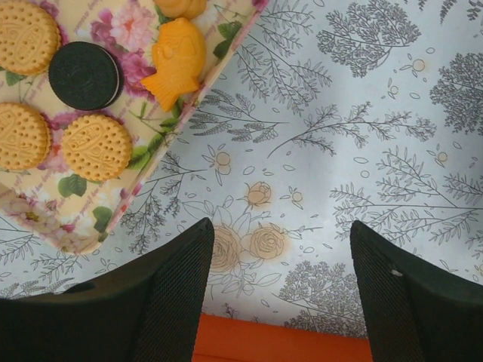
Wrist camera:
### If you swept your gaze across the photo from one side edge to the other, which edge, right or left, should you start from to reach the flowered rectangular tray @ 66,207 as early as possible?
left

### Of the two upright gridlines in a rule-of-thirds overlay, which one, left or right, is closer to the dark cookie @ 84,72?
left

